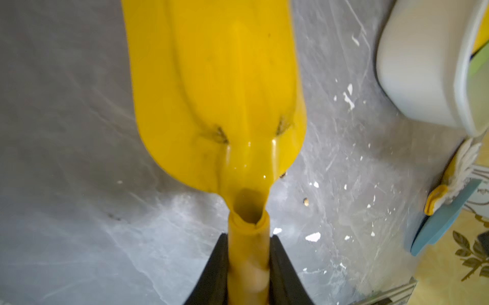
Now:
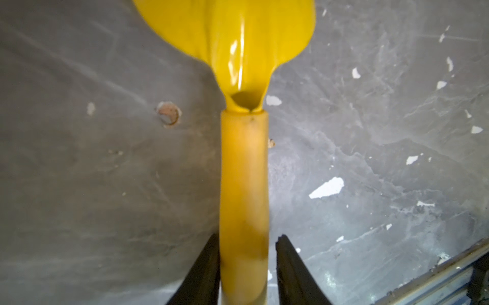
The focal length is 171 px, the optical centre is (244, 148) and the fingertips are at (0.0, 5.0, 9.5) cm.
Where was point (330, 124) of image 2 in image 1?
[328, 204]
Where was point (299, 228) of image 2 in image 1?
[294, 254]
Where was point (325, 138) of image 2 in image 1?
[324, 211]
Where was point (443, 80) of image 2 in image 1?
[369, 204]
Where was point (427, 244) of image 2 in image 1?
[334, 292]
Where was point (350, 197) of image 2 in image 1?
[319, 246]
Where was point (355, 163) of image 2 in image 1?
[328, 228]
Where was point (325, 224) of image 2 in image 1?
[304, 257]
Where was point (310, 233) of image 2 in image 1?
[296, 259]
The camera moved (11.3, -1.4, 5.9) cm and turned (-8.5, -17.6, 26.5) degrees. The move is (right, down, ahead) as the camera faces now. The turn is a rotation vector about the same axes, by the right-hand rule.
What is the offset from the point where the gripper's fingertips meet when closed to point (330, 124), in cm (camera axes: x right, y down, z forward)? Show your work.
In image 1: (328, 204)
Lens distortion: small
Corrected for the turn = (328, 204) rotated by (8.5, 17.6, -26.5) degrees = (419, 122)
Disparity in x = 419 − 330 = 89 px
Pixels from centre = 419 − 244 = 175 px
Depth = (focal length × move right − pixels from centre × move ahead) / disparity = (171 × 11.3 − 175 × 5.9) / 89 = (1932.3 − 1032.5) / 89 = 899.8 / 89 = 10.1 cm
Right of the camera = (x − centre x) × depth / focal length = (330 − 244) × 10.1 / 171 = 5.1 cm
Down from the camera = (y − centre y) × depth / focal length = (124 − 148) × 10.1 / 171 = -1.4 cm
From the fingertips = (right, down, depth) − fingertips = (5.1, -1.4, 10.1) − (0.0, 5.0, 9.5) = (5.1, -6.4, 0.6) cm
Would the fingertips close on that exact spot? no
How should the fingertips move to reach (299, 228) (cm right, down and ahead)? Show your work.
In image 1: (294, 254)
Lens distortion: small
Corrected for the turn = (294, 254) rotated by (8.5, 17.6, -26.5) degrees = (395, 190)
Disparity in x = 395 − 299 = 96 px
Pixels from centre = 395 − 244 = 151 px
Depth = (focal length × move right − pixels from centre × move ahead) / disparity = (171 × 11.3 − 151 × 5.9) / 96 = (1932.3 − 890.9) / 96 = 1041.4 / 96 = 10.8 cm
Right of the camera ≈ 3.5 cm
Down from the camera ≈ 4.8 cm
From the fingertips = (right, down, depth) − fingertips = (3.5, 4.8, 10.8) − (0.0, 5.0, 9.5) = (3.5, -0.2, 1.3) cm
Would the fingertips close on that exact spot? maybe
